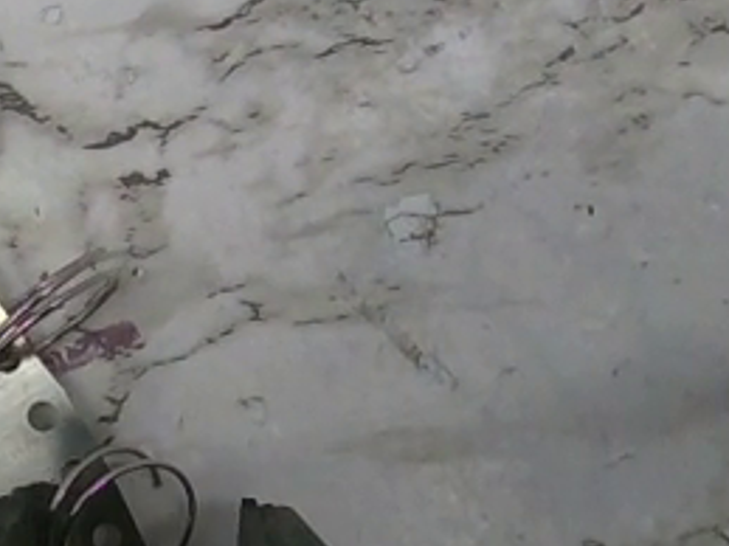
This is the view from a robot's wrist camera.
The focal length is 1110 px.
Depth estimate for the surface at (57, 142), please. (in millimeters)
I'd say 152 mm.
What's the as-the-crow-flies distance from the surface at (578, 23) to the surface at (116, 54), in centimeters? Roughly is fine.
Straight line: 6 cm.
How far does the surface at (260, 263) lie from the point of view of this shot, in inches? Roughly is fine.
About 6 in from the camera.
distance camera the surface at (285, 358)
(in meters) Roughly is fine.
The depth is 0.16 m.
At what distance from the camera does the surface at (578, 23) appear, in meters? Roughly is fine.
Estimated at 0.16 m.
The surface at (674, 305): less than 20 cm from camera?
yes
